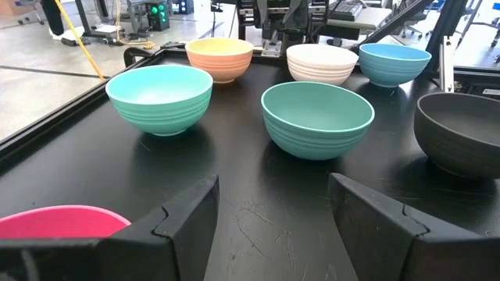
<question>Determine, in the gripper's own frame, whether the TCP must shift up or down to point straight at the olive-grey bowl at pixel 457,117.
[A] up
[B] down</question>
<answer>[B] down</answer>
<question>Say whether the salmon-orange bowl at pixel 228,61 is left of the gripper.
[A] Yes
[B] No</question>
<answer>[A] Yes</answer>
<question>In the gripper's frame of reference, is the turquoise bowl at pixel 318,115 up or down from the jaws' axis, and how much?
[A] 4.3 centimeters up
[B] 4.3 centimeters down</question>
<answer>[B] 4.3 centimeters down</answer>
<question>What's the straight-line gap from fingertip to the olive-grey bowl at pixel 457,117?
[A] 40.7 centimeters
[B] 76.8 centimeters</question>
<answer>[A] 40.7 centimeters</answer>
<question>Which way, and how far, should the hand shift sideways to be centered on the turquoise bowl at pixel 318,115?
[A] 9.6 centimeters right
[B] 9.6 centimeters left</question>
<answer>[A] 9.6 centimeters right</answer>
